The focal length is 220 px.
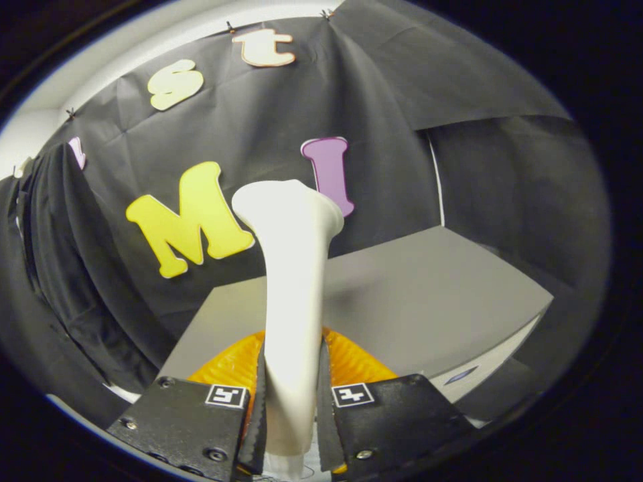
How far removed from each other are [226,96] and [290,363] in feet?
2.360

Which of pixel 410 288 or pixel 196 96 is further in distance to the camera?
pixel 196 96

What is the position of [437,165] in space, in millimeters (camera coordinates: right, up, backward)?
(377, 275, -576)

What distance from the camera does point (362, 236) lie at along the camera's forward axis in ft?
2.430

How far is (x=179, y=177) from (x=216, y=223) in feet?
0.661

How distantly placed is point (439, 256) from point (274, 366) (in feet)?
1.121

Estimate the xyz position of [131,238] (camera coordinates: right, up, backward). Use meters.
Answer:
(-0.614, 0.012, -0.501)

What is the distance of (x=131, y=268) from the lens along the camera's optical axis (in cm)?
52.6

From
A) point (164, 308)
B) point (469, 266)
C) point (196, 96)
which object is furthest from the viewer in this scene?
point (164, 308)

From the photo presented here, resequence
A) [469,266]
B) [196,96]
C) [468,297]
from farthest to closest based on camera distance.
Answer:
1. [196,96]
2. [469,266]
3. [468,297]

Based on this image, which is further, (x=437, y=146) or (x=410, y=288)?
(x=437, y=146)

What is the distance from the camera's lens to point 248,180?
1.872ft

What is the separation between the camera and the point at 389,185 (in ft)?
2.113

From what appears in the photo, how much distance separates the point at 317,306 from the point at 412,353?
0.138 m

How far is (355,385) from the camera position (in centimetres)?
6.7

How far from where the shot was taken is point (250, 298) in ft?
1.238

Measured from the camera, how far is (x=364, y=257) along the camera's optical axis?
42.5cm

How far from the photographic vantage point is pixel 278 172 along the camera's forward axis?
23.20 inches

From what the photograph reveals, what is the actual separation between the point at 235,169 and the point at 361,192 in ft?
1.292

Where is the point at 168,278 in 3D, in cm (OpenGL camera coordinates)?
(-50.5, -14.6, -57.7)

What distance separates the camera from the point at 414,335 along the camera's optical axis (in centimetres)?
19.9

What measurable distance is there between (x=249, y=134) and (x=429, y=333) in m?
0.651

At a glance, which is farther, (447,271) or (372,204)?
(372,204)
